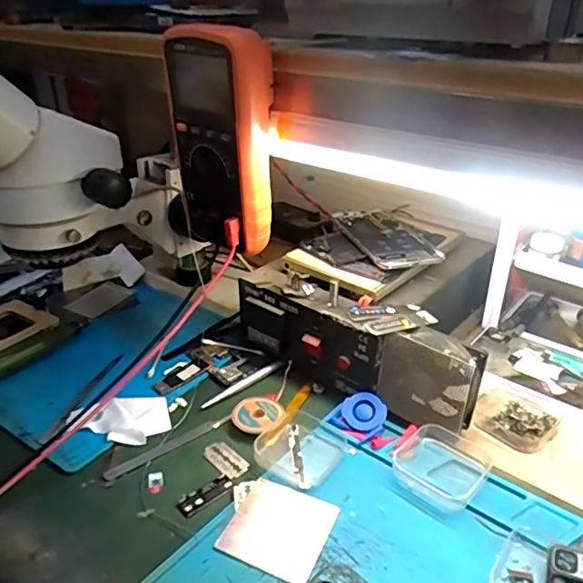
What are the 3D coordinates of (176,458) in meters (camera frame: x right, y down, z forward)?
(-0.095, 0.139, 0.448)

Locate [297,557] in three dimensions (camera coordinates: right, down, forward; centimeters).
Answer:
(0.4, 17.8, 36.1)

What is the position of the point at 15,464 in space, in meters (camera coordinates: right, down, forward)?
(-0.213, 0.134, 0.416)

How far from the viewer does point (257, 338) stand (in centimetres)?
54.0

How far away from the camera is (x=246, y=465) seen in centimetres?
43.9

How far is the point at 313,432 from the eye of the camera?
465mm

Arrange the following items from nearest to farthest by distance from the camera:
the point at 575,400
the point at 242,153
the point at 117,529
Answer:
the point at 117,529, the point at 242,153, the point at 575,400

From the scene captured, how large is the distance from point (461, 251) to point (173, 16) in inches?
14.89

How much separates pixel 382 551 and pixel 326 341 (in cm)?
18.1

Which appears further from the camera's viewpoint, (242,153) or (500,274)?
(500,274)

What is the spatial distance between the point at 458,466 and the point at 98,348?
0.37m

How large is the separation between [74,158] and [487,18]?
33.5 centimetres

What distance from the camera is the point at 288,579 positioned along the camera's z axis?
1.146 ft

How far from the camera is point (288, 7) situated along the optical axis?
0.41 m

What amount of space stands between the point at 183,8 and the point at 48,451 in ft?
1.41

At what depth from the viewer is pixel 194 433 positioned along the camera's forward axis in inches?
18.58

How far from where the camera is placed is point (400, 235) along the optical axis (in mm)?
567

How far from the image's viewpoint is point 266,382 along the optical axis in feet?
1.72

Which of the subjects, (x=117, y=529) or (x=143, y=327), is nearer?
(x=117, y=529)

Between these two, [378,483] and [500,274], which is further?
[500,274]

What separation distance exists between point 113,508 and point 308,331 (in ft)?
0.71

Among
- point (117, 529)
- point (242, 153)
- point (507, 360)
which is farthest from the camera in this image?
point (507, 360)

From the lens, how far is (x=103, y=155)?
0.47m
